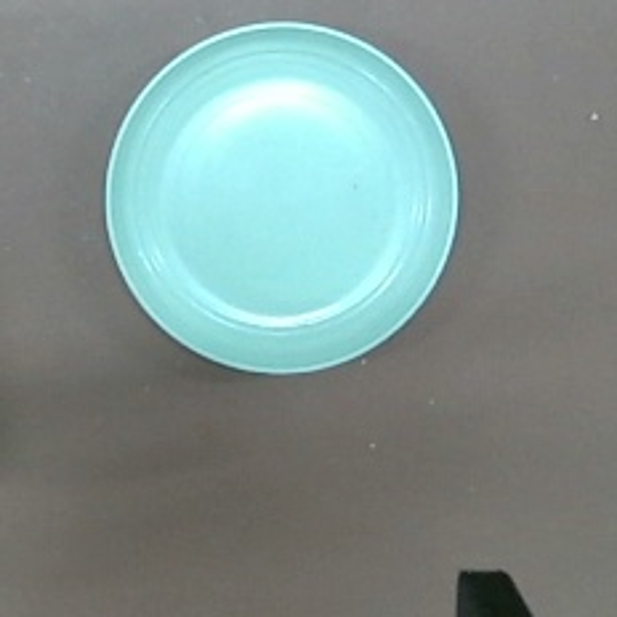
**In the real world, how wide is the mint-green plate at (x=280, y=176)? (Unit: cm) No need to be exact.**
Around 20cm

